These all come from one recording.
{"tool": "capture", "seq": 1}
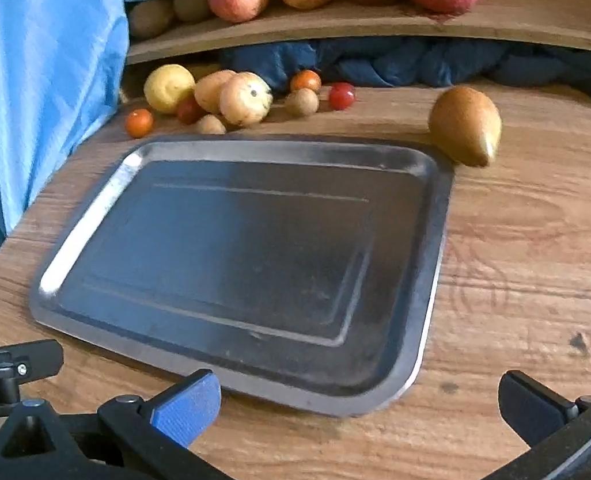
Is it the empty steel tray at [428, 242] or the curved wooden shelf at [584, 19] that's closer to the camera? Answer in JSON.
{"result": "empty steel tray"}

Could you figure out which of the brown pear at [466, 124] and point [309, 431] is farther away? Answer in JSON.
{"result": "brown pear at [466, 124]"}

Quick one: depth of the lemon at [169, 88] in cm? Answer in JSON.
{"result_cm": 41.3}

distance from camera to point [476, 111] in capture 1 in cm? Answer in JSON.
{"result_cm": 25.7}

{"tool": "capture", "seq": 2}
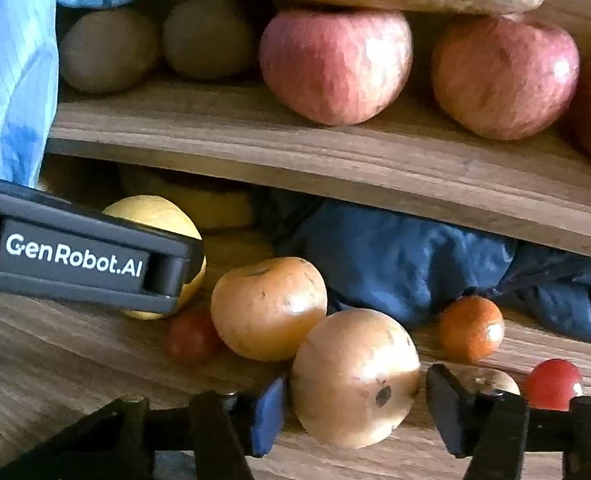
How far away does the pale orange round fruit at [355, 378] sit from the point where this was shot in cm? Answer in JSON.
{"result_cm": 13.6}

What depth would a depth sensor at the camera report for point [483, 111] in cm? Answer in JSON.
{"result_cm": 15.7}

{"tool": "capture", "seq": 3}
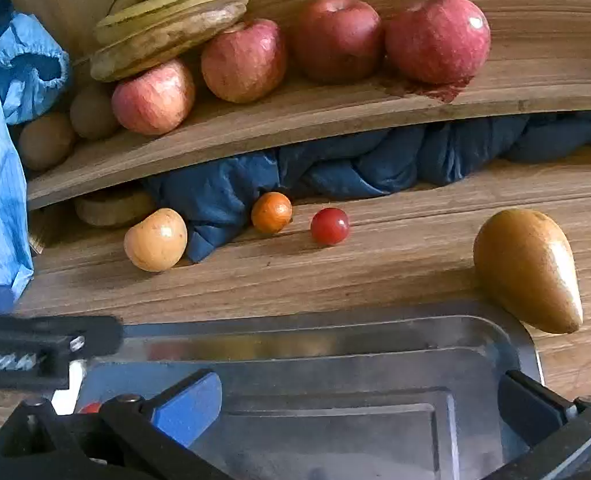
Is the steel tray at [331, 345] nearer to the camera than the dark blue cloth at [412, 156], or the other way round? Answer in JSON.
{"result": "steel tray"}

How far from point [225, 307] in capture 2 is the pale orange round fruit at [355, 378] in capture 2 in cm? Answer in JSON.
{"result_cm": 5.9}

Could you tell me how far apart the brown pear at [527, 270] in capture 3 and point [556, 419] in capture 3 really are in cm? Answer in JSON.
{"result_cm": 11.7}

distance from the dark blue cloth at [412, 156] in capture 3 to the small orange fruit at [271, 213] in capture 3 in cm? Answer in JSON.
{"result_cm": 10.4}

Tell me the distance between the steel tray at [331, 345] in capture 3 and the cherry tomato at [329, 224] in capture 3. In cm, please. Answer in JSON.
{"result_cm": 8.1}

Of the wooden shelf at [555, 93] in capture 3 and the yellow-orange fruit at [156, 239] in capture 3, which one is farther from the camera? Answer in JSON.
{"result": "yellow-orange fruit"}

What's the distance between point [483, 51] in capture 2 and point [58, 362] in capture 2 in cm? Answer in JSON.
{"result_cm": 23.5}

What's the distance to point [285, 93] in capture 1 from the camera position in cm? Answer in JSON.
{"result_cm": 41.5}

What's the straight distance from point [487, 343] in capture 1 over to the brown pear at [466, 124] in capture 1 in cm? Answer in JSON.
{"result_cm": 14.3}

